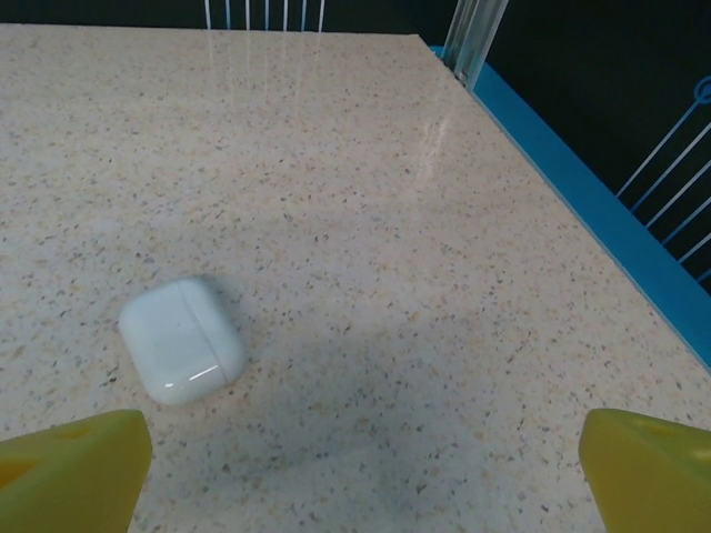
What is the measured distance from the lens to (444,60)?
50.1cm

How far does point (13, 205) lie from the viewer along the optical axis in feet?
0.80

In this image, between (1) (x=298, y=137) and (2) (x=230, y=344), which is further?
(1) (x=298, y=137)

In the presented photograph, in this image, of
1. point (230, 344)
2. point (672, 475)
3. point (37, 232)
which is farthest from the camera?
point (37, 232)

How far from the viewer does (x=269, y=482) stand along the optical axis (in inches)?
6.97

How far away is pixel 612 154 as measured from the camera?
0.36m

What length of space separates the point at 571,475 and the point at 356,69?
1.214ft

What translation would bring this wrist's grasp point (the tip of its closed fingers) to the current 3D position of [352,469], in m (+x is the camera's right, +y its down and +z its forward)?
(-0.003, 0.050, 0.093)

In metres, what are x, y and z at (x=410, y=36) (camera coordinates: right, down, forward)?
(0.059, -0.262, 0.481)

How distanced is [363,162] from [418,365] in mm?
165

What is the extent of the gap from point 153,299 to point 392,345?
4.65 inches

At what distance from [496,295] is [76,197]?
0.26 meters

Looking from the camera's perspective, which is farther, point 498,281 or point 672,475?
point 498,281

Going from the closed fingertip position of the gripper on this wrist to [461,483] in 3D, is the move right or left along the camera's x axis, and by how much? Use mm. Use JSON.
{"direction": "right", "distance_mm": 44}

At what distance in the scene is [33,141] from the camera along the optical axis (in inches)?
10.91

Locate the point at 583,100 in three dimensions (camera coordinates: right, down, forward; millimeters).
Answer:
(202, -152, 383)

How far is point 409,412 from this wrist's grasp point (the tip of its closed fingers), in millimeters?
120

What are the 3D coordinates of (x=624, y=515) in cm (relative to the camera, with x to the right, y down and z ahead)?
(4.9, 4.5, 7.9)

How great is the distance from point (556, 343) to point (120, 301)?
236 mm

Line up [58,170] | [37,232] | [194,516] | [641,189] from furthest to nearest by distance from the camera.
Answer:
[641,189] > [58,170] > [37,232] > [194,516]

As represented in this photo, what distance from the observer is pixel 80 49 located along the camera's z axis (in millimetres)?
353

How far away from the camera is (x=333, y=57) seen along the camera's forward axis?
16.45 inches

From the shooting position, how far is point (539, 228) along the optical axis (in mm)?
309

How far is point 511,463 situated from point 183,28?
44.7 centimetres

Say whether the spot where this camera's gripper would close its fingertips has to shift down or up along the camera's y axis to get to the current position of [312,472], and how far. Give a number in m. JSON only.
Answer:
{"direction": "down", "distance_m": 0.050}

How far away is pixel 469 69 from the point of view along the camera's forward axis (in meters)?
0.49

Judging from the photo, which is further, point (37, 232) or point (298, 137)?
point (298, 137)
